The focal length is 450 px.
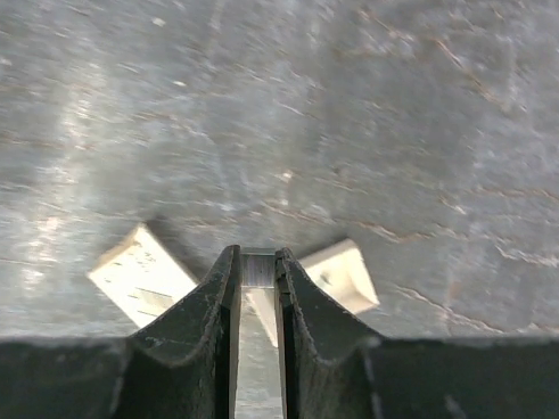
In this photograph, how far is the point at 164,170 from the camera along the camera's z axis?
0.193 m

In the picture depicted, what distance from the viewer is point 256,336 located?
21.5cm

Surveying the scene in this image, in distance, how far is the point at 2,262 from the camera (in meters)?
0.191

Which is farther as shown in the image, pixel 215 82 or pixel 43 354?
pixel 215 82

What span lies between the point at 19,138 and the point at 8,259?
0.054 meters

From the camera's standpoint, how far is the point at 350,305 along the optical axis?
8.13 inches

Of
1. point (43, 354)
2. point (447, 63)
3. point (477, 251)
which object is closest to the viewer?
point (43, 354)

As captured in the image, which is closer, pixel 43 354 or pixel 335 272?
pixel 43 354

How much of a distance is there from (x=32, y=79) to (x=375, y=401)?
0.632 feet

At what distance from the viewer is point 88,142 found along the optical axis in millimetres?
186

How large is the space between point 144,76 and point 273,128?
0.059m

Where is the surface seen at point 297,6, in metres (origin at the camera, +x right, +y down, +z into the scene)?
(0.008, -0.086, 0.188)

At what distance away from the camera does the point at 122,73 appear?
0.600 feet

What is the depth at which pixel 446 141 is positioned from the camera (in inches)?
8.23

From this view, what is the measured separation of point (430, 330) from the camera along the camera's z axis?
22.8cm

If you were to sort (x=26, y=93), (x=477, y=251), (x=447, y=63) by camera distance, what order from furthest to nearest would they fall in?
(x=477, y=251) → (x=447, y=63) → (x=26, y=93)

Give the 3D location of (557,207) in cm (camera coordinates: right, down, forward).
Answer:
(13.7, -0.1, 22.4)

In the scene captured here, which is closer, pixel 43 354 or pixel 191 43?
pixel 43 354

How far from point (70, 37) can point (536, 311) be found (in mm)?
258

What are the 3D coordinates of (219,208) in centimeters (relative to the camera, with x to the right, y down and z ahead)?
(-2.7, 0.0, 20.0)

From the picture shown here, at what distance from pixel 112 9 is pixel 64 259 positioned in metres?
0.108

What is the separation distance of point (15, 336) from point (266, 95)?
15.8cm

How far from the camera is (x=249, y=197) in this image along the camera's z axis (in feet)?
0.660
